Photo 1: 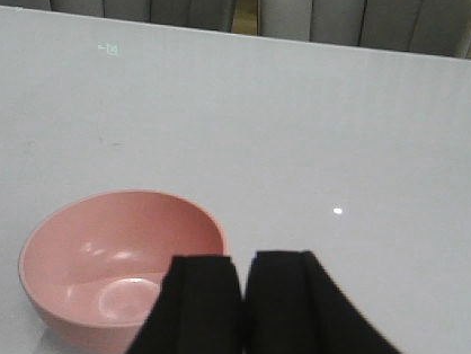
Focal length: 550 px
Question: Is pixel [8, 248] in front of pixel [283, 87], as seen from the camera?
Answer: Yes.

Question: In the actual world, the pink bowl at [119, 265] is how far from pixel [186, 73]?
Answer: 405 millimetres.

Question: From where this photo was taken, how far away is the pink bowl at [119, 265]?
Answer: 422 millimetres.

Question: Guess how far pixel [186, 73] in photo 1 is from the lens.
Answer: 768 millimetres.

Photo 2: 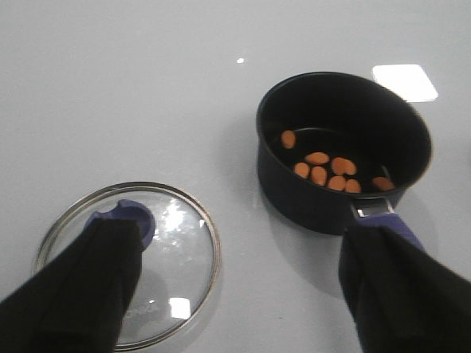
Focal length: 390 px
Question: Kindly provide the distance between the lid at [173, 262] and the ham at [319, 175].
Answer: 187 millimetres.

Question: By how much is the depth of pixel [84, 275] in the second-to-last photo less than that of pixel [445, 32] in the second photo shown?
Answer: 249 millimetres.

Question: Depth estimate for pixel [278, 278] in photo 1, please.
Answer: 102 millimetres.

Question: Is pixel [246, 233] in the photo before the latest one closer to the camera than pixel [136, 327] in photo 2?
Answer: No.

